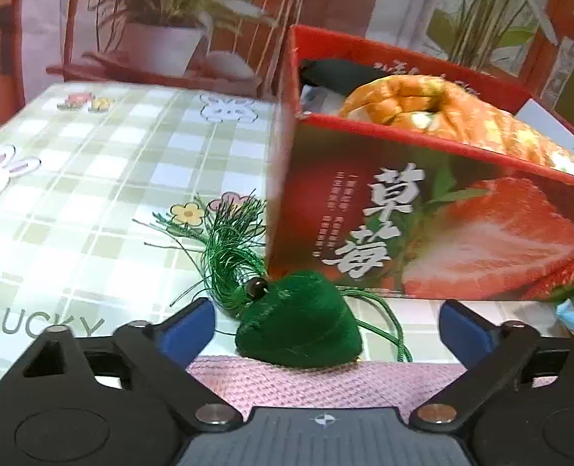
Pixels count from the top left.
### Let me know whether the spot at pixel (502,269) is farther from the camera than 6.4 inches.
Yes.

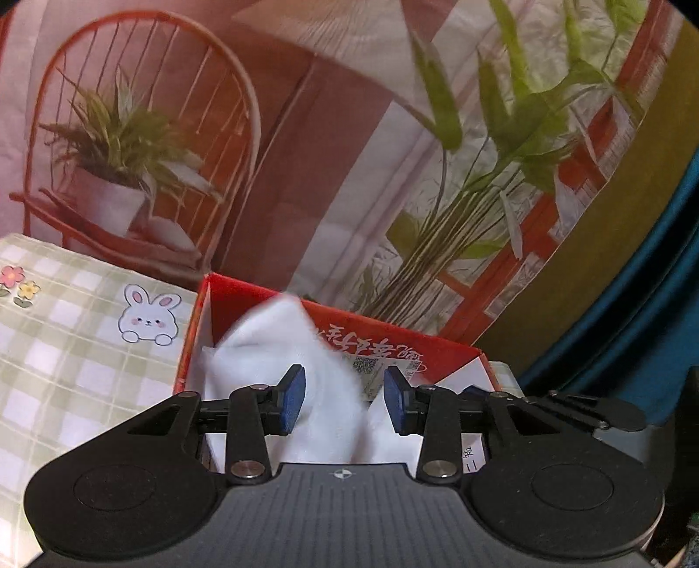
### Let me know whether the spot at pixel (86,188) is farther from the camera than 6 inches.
Yes.

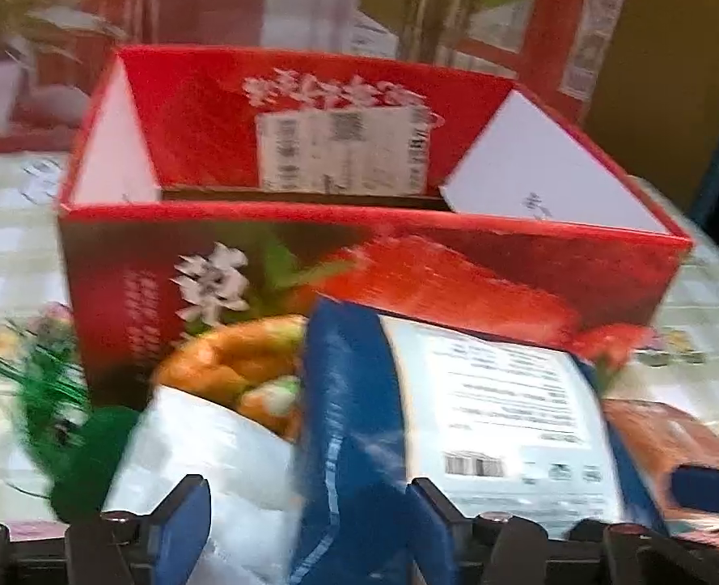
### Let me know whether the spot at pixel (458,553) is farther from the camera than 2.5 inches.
Yes.

